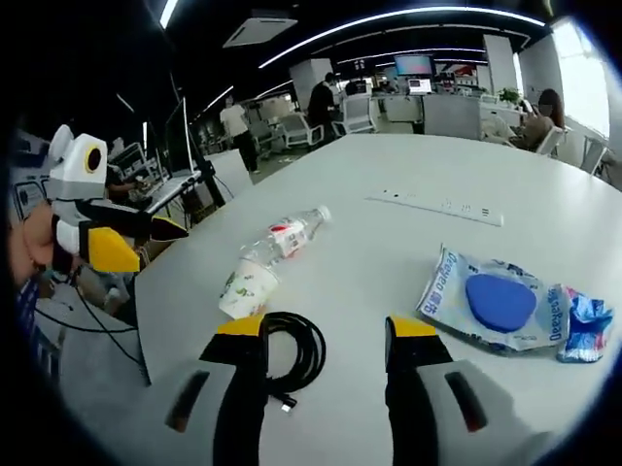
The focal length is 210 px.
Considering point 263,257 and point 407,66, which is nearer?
point 263,257

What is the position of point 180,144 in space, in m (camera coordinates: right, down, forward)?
(-0.468, -0.271, 0.518)

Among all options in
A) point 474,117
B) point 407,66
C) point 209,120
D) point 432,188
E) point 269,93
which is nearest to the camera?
point 432,188

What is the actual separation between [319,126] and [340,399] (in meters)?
3.263

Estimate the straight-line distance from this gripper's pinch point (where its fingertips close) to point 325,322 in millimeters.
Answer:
126

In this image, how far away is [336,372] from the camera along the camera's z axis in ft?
0.584

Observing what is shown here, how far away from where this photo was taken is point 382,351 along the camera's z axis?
185 mm

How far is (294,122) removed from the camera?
9.376 ft

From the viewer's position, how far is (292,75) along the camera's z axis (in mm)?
4771

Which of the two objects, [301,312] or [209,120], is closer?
[301,312]

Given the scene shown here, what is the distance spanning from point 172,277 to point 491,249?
0.646 metres

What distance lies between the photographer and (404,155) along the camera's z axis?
24.48 inches

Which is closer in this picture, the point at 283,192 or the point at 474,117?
the point at 283,192

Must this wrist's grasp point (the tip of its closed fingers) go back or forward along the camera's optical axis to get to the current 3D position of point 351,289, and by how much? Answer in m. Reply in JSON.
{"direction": "forward", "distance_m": 0.139}

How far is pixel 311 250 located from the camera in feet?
1.161

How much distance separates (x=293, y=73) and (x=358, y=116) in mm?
3804

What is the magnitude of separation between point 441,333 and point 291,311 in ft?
0.638

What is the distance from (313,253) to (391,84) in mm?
5366

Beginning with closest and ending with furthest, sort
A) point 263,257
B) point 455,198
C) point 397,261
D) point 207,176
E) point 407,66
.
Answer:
point 397,261 → point 263,257 → point 455,198 → point 207,176 → point 407,66

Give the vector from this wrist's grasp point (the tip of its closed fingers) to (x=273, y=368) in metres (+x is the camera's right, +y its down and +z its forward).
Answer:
(-0.068, 0.113, 0.065)

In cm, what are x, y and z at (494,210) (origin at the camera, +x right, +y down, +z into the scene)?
(34.6, -3.2, 30.2)

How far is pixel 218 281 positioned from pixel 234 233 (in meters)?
0.155

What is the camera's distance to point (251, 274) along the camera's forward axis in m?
0.254

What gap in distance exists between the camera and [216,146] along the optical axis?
15.538 ft

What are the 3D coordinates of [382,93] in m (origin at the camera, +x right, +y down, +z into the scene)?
(1.537, -3.363, 4.252)

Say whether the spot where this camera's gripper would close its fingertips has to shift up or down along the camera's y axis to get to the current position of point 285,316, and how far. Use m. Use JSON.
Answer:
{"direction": "down", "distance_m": 0.063}

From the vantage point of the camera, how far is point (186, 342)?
0.768 feet
